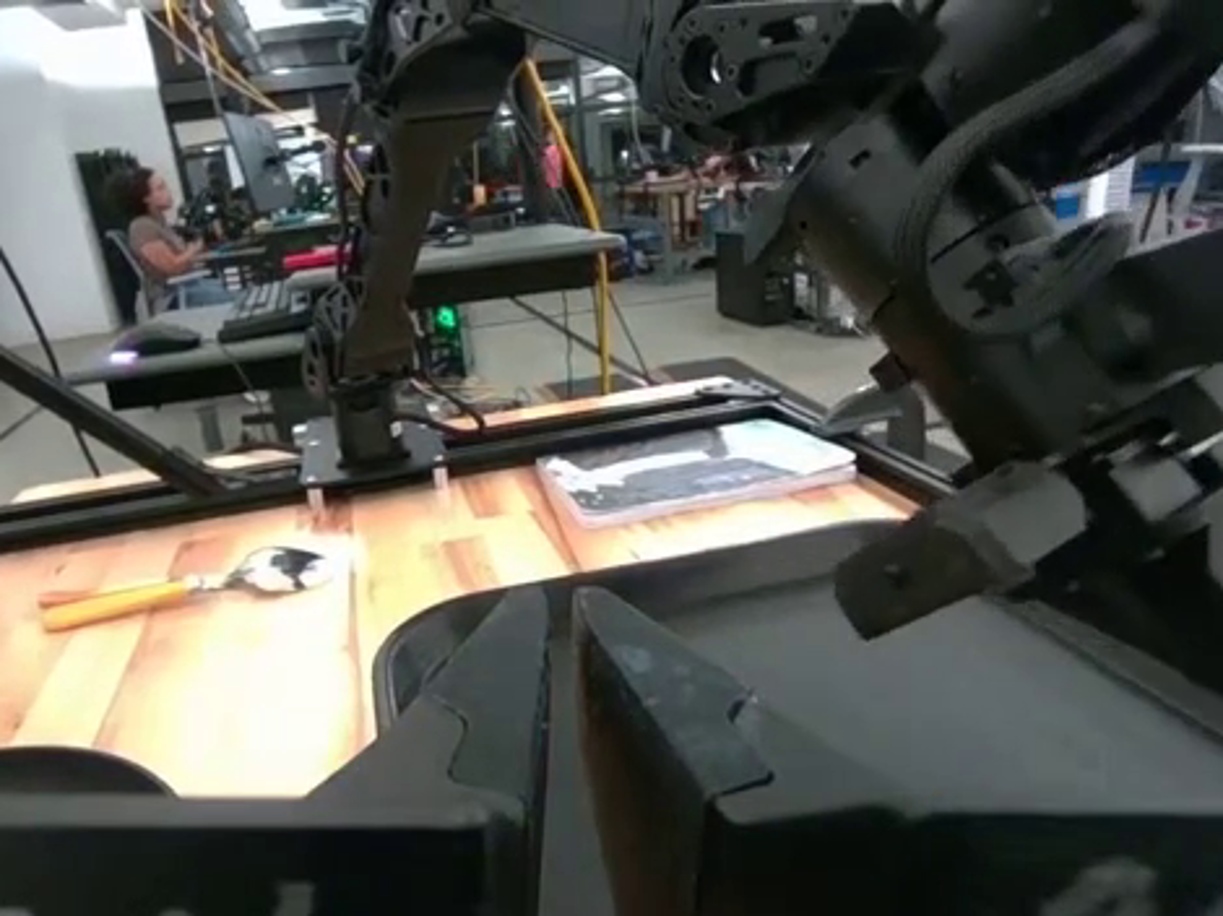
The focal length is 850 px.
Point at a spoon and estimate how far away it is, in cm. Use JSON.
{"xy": [282, 571], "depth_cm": 59.7}
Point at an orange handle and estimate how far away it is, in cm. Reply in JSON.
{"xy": [105, 607], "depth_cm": 56.4}
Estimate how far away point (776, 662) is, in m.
0.43
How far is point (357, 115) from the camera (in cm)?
51.2
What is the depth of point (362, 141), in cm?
52.9
